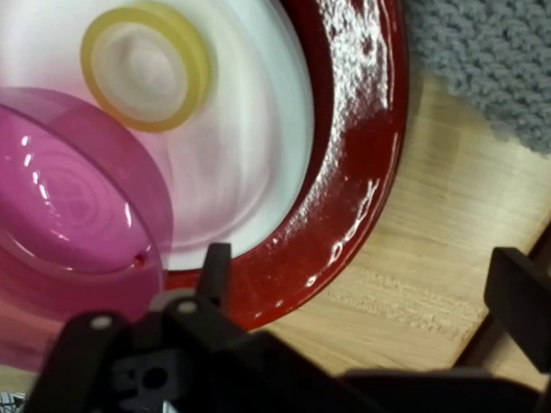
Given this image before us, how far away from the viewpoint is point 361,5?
0.495ft

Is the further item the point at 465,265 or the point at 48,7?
the point at 465,265

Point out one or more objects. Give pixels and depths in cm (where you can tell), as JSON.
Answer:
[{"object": "red plate", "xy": [357, 172], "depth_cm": 17.8}, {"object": "white plate", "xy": [281, 88], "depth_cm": 16.5}, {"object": "yellow-rimmed ring", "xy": [198, 63]}, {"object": "translucent pink bowl", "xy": [58, 197], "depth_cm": 20.9}]

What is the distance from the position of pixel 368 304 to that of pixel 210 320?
14.8cm

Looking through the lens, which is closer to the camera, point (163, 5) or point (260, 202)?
point (163, 5)

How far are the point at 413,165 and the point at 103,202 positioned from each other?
133 millimetres

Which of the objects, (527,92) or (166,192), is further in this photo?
(166,192)

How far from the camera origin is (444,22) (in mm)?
157

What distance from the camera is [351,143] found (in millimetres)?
174

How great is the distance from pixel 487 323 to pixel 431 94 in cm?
12.5

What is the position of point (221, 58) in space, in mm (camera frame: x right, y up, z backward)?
(-20, 54, -169)

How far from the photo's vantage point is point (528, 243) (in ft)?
0.669

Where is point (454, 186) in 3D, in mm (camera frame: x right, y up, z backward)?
(74, 8, -195)

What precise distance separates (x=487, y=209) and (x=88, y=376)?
0.168 meters

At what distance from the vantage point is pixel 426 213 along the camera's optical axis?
8.07 inches

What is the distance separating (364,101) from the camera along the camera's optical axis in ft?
0.543

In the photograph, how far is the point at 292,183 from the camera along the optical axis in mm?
183

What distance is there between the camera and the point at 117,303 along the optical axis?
22.2 centimetres
